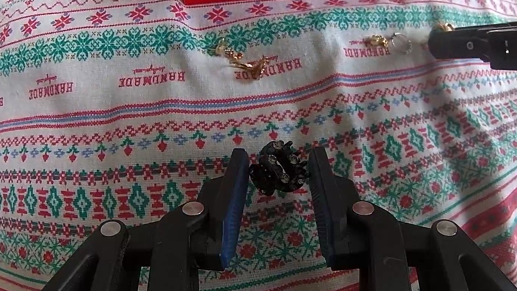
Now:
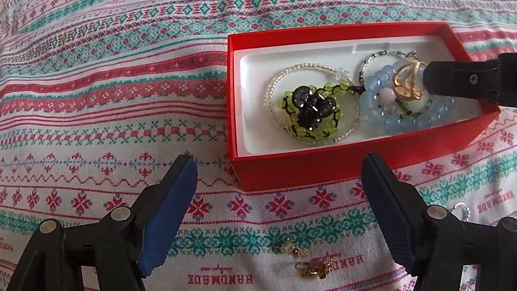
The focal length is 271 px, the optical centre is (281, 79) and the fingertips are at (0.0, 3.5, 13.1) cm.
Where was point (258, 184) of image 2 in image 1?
out of view
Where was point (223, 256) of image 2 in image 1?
[157, 55]
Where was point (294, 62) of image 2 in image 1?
out of view
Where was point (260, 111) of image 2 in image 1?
out of view
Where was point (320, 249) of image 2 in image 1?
[256, 51]
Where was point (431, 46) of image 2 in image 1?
out of view
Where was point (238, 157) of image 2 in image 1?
out of view
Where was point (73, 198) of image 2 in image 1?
[23, 24]
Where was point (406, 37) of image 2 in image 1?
out of view
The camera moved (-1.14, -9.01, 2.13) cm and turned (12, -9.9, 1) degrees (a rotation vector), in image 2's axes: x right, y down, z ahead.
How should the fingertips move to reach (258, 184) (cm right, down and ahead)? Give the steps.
In image 1: out of view, so can't triangulate
Depth by eye ≈ 16.1 cm
Right of the camera ≈ -1.4 cm
Down from the camera ≈ 6.6 cm
Offset = (right, down, depth) − fingertips = (-1.4, 6.6, 16.1) − (0.0, 3.5, 13.1) = (-1.4, 3.1, 3.0) cm
Between the fingers? no
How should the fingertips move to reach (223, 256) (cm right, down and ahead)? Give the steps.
In image 1: (157, 55)
Lens distortion: too large to triangulate
Depth by eye ≈ 13.9 cm
Right of the camera ≈ -3.6 cm
Down from the camera ≈ 10.9 cm
Offset = (right, down, depth) − fingertips = (-3.6, 10.9, 13.9) − (0.0, 3.5, 13.1) = (-3.6, 7.4, 0.8) cm
Between the fingers? no
